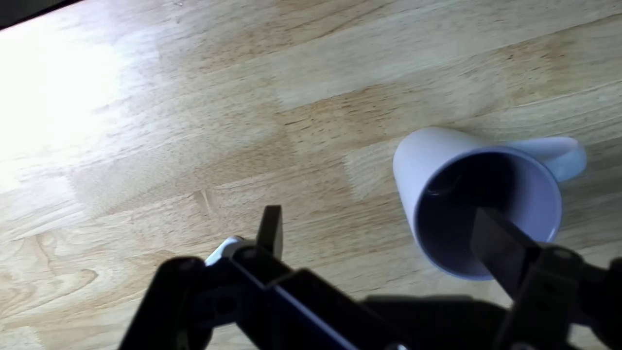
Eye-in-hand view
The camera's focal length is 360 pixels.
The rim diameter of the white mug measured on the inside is 7.7 cm.
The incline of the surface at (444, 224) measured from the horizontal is 87°.
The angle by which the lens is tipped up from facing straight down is 17°.
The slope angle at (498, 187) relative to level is 88°.
